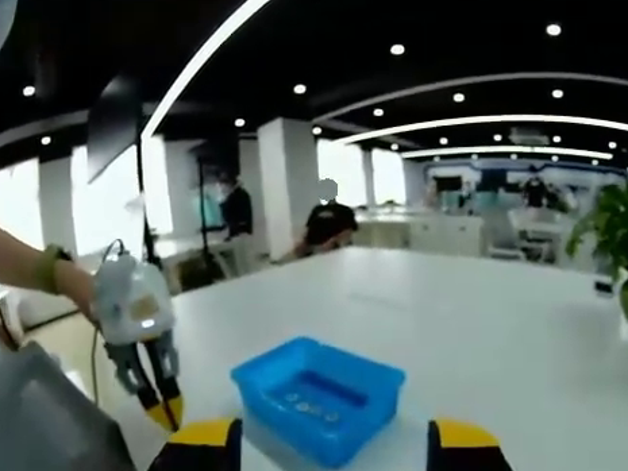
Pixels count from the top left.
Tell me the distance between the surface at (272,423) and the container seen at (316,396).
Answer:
7cm.
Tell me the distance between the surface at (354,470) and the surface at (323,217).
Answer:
225cm.
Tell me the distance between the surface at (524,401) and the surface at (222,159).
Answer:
209cm.
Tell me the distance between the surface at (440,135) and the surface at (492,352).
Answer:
563cm.
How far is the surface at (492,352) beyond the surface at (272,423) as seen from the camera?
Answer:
9cm.
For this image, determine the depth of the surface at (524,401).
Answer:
23cm.
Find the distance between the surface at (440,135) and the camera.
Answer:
504cm.
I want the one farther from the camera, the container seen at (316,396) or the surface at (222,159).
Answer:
The surface at (222,159).
